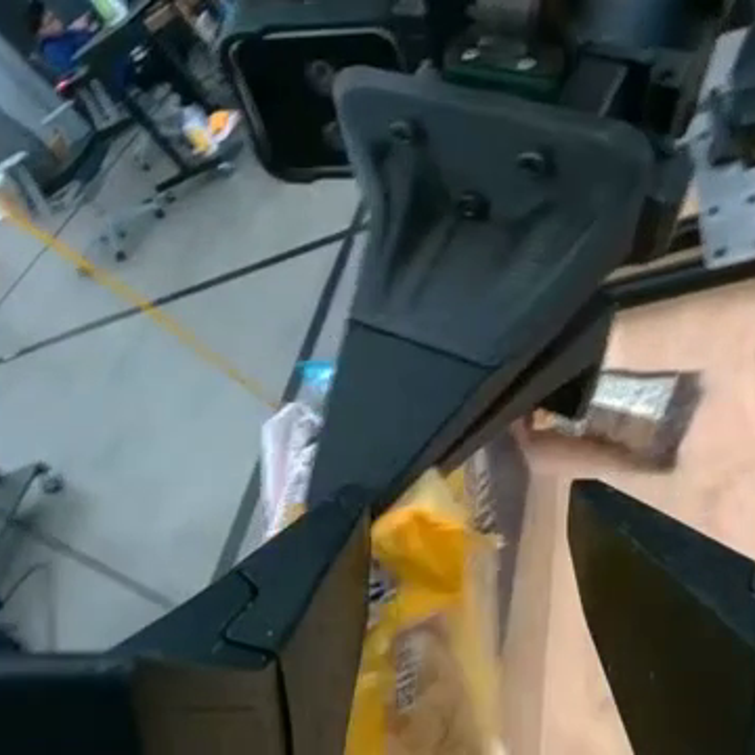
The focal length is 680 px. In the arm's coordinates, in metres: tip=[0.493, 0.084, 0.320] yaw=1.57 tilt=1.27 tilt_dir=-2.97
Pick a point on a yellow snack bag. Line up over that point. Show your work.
Yellow snack bag: at (426, 684)
Where the gripper would land: (481, 524)
Offset right in the picture ≈ -0.019 m
Offset up in the picture ≈ -0.016 m
Picture right, in the arm's axes = (cos(yaw), sin(yaw)) = (cos(1.57), sin(1.57)) = (0.001, 1.000)
Picture up, in the arm's axes = (-sin(yaw), cos(yaw)) = (-1.000, 0.001)
Move = offset right × picture right + offset up × picture up = -0.019 × (0.001, 1.000) + (-0.016) × (-1.000, 0.001) = (0.016, -0.019) m
New position = tip + move = (0.493, 0.084) + (0.016, -0.019) = (0.509, 0.065) m
Distance to move = √(0.016² + (-0.019)²) = 0.025 m
Lined up before moving (within 0.02 m)? 0.025 ≥ 0.02, so no
